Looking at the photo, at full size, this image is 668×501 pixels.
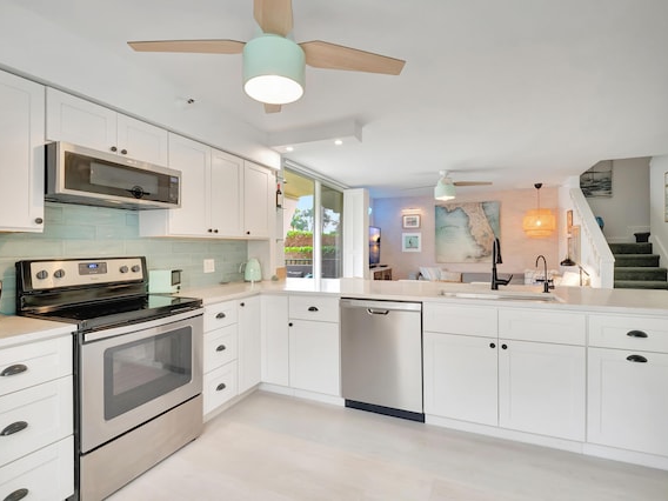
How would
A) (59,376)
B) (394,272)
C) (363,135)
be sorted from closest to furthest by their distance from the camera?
(59,376), (363,135), (394,272)

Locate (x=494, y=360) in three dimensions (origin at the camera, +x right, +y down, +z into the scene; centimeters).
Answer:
(101, 69, 229)

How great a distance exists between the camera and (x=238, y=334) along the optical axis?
272 centimetres

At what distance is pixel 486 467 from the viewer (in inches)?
79.0

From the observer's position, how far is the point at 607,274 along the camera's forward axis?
4.24 metres

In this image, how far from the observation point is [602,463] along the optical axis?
2043 mm

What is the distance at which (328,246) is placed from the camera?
226 inches

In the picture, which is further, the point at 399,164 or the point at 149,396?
the point at 399,164

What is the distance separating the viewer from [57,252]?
2.03 meters

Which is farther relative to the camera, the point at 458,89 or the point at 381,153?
the point at 381,153

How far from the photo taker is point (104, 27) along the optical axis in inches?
69.0

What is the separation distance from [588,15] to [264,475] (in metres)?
2.79

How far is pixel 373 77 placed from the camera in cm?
229

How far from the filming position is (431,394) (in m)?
2.46

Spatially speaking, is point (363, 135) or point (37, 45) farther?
point (363, 135)

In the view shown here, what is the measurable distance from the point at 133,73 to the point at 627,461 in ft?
11.9

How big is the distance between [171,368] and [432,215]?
21.1 feet

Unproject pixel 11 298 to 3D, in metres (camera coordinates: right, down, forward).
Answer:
(-1.68, 0.25, 1.82)

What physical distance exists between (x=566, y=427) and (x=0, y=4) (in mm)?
3574

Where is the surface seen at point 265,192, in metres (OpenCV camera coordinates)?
(-0.67, -0.57, 3.47)

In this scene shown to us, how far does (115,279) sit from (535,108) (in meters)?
3.30

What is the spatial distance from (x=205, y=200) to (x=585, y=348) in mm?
2681

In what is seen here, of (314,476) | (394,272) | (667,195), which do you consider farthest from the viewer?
(394,272)
